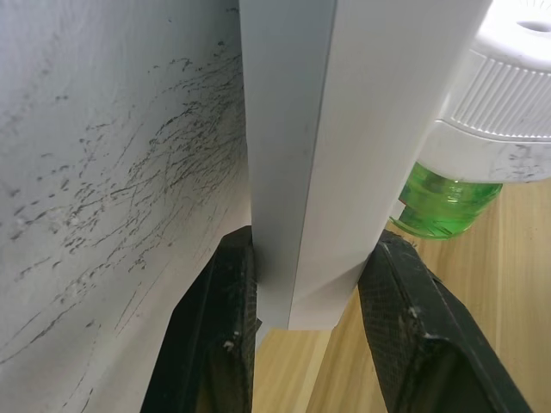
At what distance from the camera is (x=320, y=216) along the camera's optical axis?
0.218 feet

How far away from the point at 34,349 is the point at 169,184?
4.8cm

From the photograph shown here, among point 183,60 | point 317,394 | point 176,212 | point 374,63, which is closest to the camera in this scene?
point 374,63

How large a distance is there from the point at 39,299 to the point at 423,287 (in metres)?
0.078

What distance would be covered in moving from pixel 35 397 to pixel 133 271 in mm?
36

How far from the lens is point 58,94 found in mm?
55

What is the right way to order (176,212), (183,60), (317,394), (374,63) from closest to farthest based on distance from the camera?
1. (374,63)
2. (183,60)
3. (176,212)
4. (317,394)

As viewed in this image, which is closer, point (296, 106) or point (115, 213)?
point (296, 106)

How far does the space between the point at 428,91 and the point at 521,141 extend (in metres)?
0.047

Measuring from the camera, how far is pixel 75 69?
5.6 centimetres

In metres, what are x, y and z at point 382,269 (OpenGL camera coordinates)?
(0.023, -0.014, -0.072)

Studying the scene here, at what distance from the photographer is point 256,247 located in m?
0.078

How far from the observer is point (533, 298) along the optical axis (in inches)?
11.89

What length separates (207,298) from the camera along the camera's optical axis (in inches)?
2.60

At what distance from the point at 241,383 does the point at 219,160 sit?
6.6 centimetres

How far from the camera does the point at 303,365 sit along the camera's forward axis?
0.266 meters

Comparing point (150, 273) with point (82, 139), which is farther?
point (150, 273)

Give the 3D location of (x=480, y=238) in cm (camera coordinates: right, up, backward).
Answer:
(20.9, -3.3, -34.2)

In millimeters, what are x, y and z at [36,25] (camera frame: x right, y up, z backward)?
(-34, 26, -49)

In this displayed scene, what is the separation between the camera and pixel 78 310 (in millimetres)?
83

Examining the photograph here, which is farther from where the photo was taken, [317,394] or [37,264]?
[317,394]

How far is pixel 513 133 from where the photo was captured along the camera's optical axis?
0.262 feet

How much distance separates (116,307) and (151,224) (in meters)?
0.026
